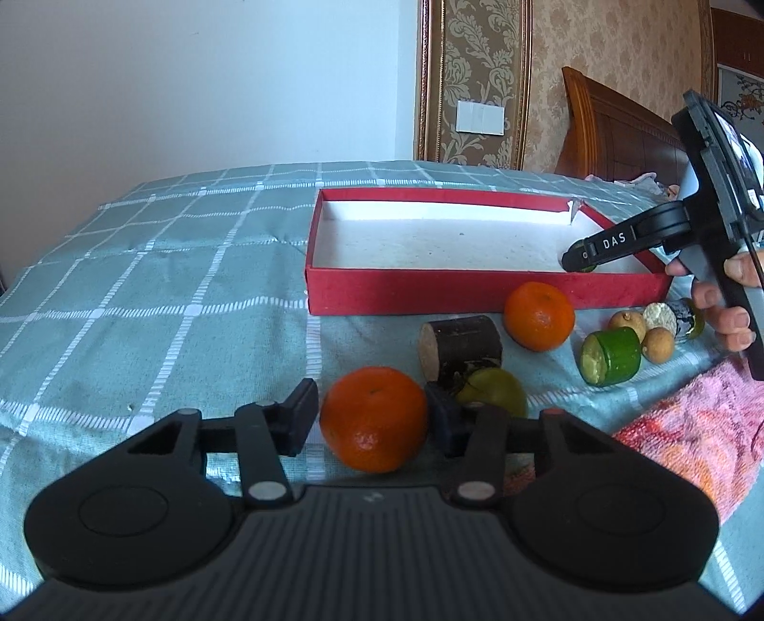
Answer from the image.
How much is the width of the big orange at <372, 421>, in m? ~0.04 m.
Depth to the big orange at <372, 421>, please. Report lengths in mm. ~119 mm.
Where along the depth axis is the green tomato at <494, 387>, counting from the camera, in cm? ~13 cm.
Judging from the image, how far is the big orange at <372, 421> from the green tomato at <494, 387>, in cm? ~5 cm.
